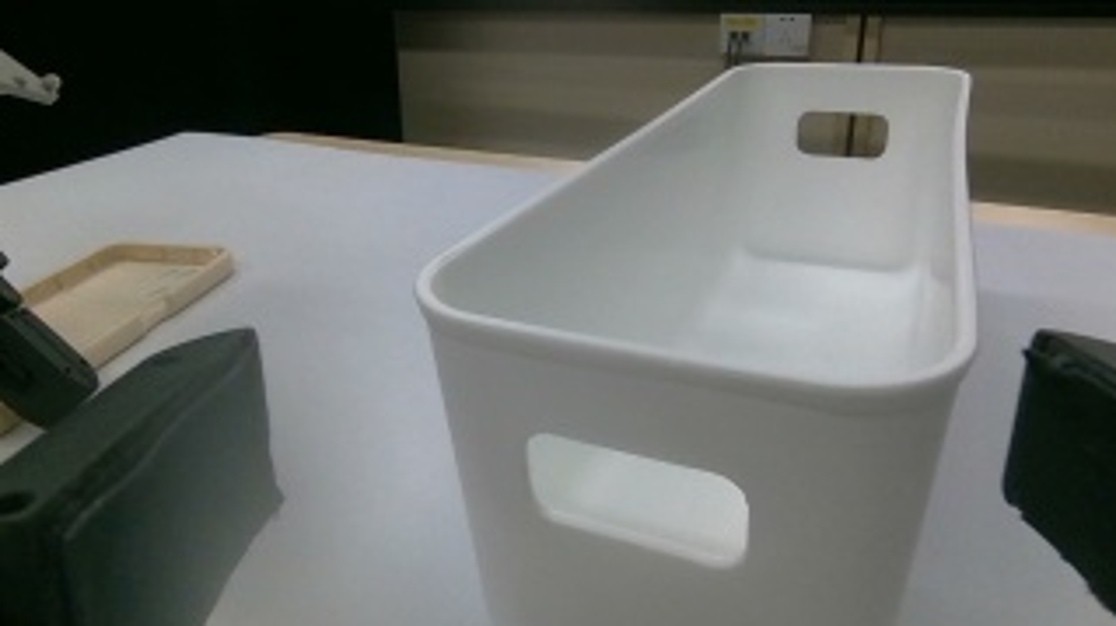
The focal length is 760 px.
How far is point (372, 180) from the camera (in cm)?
53.8
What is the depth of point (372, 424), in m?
0.272
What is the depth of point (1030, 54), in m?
1.290
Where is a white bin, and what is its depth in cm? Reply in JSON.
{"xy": [704, 319], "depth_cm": 33.3}
